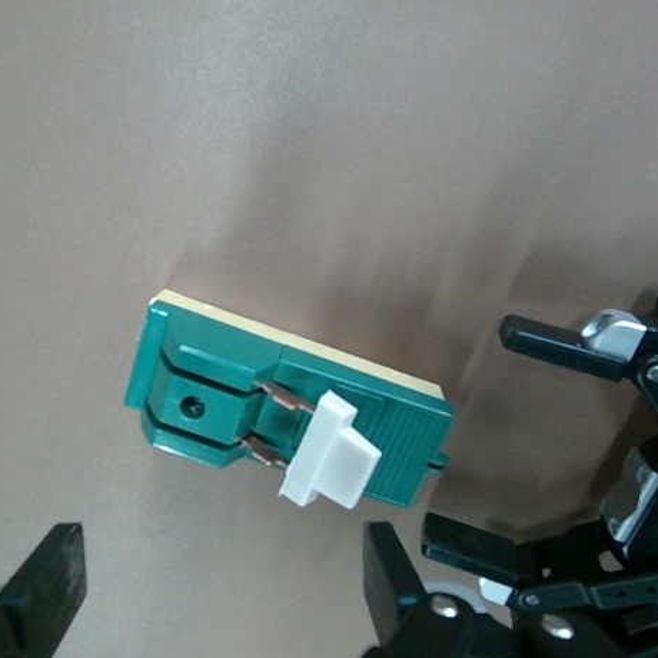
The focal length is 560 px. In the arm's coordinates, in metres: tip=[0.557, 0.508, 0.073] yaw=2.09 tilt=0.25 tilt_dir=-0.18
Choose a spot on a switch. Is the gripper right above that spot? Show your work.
Switch: at (228, 386)
Where the gripper would land: (250, 464)
Error right in the picture ~ -0.004 m
Error up in the picture ~ 0.037 m
Picture right, in the arm's axes = (cos(yaw), sin(yaw)) = (cos(2.09), sin(2.09)) = (-0.496, 0.868)
Picture up, in the arm's axes = (-sin(yaw), cos(yaw)) = (-0.868, -0.496)
Move = error right * picture right + error up * picture up = -0.004 * (-0.496, 0.868) + 0.037 * (-0.868, -0.496) = (-0.030, -0.022) m
Target = tip + move = (0.557, 0.508) + (-0.030, -0.022) = (0.527, 0.486) m
Distance to move = sqrt((-0.030)**2 + (-0.022)**2) = 0.037 m
Lined up (within 0.02 m)? 0.037 >= 0.02, so no
